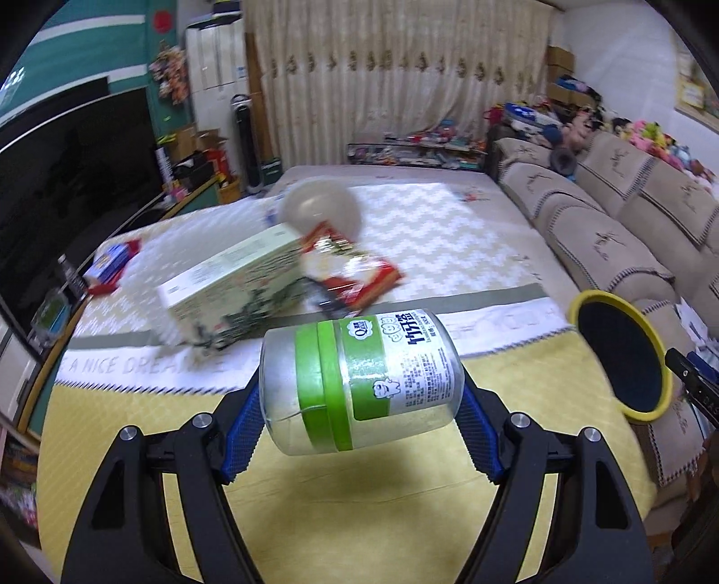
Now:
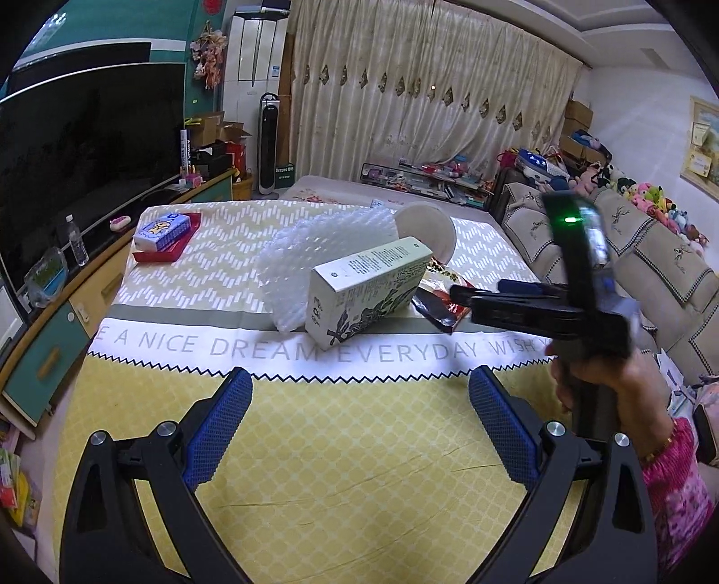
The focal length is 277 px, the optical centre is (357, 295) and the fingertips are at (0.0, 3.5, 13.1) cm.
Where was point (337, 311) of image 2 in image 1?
[184, 325]
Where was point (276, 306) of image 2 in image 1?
[158, 323]
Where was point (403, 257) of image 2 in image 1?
[256, 252]
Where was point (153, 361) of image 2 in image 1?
[89, 383]
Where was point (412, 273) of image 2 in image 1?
[277, 267]
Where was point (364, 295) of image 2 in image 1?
[209, 305]
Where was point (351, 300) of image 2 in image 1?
[193, 313]
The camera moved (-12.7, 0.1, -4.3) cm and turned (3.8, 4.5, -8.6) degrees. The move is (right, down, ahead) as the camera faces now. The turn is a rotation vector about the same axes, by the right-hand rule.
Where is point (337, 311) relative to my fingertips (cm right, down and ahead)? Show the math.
In image 1: (184, 325)
Lens distortion: too large to triangulate
Depth ≈ 20.3 cm
Right of the camera = (x - centre x) × depth / focal length = (337 - 357) × 20.3 / 277 = -1.5 cm
Down from the camera = (y - centre y) × depth / focal length = (311 - 295) × 20.3 / 277 = 1.2 cm
Offset = (right, down, depth) - fingertips = (-1.5, 1.2, 20.3) - (0.0, 3.5, 13.1) = (-1.5, -2.3, 7.2) cm
Between the fingers? no
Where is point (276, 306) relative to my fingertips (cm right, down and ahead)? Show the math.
In image 1: (158, 323)
Lens distortion: too large to triangulate
Depth ≈ 22.0 cm
Right of the camera ≈ -6.6 cm
Down from the camera ≈ 0.9 cm
Offset = (right, down, depth) - fingertips = (-6.6, 0.9, 22.0) - (0.0, 3.5, 13.1) = (-6.6, -2.6, 8.9) cm
Between the fingers? no
